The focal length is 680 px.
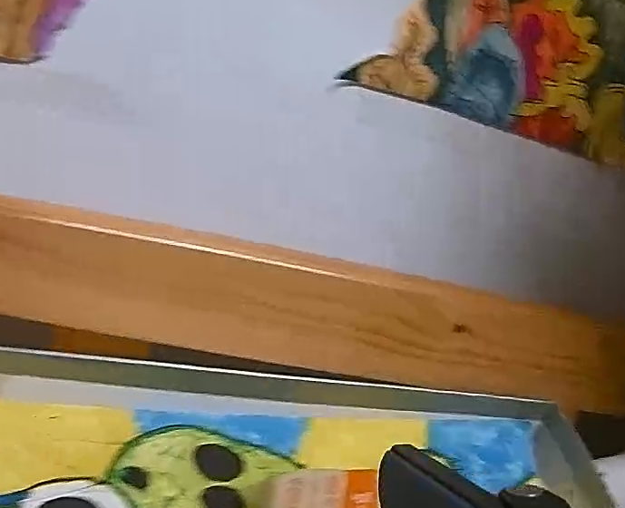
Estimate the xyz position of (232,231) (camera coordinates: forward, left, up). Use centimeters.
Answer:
(38.7, 4.5, 1.3)

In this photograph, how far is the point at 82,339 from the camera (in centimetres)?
31.3

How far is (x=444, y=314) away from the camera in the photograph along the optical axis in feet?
1.148

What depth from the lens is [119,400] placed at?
1.055 ft

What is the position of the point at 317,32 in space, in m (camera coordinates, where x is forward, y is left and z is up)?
(0.366, -0.007, 0.123)

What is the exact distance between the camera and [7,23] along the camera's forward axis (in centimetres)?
32.4

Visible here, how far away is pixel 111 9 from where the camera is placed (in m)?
0.337

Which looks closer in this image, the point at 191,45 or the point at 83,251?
the point at 83,251

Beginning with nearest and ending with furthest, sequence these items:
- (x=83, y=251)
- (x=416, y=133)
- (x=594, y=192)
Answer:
1. (x=83, y=251)
2. (x=416, y=133)
3. (x=594, y=192)

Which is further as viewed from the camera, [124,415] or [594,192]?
[594,192]

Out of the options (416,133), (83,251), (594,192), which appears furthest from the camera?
(594,192)

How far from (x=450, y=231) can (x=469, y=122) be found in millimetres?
68

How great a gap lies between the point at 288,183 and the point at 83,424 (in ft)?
0.574

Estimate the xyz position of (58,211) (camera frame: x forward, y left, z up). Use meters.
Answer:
(0.301, 0.118, 0.020)

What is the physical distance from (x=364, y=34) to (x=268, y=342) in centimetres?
17.9

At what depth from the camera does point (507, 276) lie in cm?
43.3

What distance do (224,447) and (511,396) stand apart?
0.162 metres

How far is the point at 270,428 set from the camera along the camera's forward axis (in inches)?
13.19

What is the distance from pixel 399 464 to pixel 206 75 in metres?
0.275

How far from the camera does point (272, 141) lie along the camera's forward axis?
37.7 centimetres

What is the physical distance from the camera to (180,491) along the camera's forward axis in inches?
11.54

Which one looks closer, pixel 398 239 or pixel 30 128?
pixel 30 128

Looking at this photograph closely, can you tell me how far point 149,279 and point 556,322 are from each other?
8.95 inches
